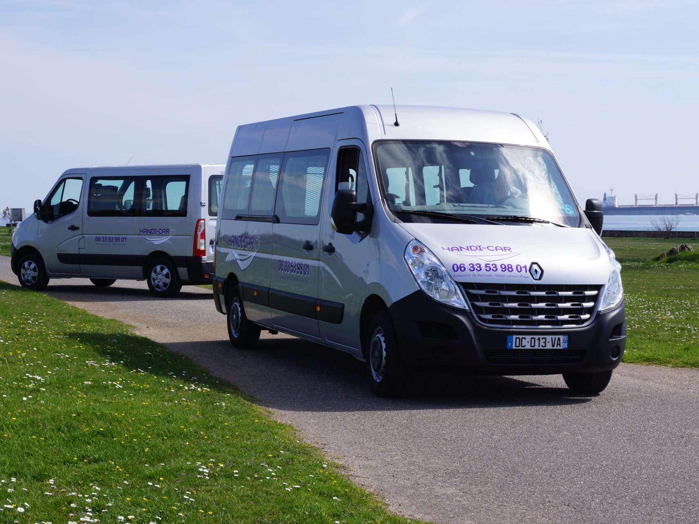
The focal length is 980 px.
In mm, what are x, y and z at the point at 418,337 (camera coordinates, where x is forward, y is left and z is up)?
(8283, -581, -635)

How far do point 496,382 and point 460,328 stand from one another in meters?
1.97

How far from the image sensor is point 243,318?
40.3 feet

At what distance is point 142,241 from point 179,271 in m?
1.01

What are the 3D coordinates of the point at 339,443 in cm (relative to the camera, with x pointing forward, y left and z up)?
(699, 7, -130)

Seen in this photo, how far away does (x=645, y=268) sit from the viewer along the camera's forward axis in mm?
33778

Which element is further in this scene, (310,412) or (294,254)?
(294,254)

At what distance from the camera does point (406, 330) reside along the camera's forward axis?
8.35m

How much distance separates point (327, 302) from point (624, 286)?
56.0 feet

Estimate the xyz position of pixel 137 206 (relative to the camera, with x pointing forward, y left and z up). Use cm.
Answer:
(1972, 426, 111)

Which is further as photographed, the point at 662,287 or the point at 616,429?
the point at 662,287

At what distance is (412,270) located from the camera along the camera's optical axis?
27.2ft

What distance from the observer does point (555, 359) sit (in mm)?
8395

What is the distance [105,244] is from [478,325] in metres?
13.3

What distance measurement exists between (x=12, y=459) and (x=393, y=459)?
2404 millimetres

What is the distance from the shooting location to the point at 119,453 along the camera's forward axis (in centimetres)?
606

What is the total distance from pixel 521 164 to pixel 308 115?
2611 millimetres

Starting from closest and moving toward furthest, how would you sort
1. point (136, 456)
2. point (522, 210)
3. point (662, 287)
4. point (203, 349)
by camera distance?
point (136, 456) < point (522, 210) < point (203, 349) < point (662, 287)

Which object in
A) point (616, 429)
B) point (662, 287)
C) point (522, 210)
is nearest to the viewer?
point (616, 429)

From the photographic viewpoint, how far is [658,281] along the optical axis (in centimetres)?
2699

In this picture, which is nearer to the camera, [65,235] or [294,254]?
[294,254]

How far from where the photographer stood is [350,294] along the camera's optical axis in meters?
9.34

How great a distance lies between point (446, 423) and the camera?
772 cm
